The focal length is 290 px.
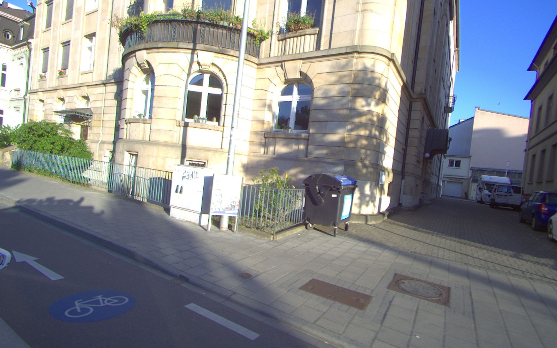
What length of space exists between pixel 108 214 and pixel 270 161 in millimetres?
5508

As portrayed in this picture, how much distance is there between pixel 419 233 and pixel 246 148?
21.9 feet

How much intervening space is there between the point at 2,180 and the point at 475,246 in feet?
54.7

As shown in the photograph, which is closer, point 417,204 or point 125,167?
point 125,167

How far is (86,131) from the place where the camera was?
19171 millimetres

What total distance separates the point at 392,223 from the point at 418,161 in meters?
5.66

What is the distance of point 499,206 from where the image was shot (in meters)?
22.1

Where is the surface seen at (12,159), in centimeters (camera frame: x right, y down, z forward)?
(-1399, -111, 1498)

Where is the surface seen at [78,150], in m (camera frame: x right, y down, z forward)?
(-10.78, -1.61, 15.35)

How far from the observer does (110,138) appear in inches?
663

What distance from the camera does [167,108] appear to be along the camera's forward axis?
10.6m

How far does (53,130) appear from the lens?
14.2 meters

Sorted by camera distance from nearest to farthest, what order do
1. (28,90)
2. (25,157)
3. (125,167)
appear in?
(125,167)
(25,157)
(28,90)

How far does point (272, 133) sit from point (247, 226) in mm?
4870

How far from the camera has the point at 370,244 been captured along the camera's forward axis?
21.6 ft

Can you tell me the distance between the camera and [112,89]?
1687cm

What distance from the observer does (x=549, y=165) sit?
58.0 ft

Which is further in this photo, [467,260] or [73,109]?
[73,109]

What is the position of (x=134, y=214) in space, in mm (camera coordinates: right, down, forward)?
(-3791, 811, 7448)

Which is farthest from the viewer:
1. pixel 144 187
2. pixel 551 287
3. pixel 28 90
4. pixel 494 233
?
pixel 28 90

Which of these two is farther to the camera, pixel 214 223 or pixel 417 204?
pixel 417 204

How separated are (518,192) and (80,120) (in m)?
32.9

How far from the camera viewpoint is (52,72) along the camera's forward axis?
21548 millimetres
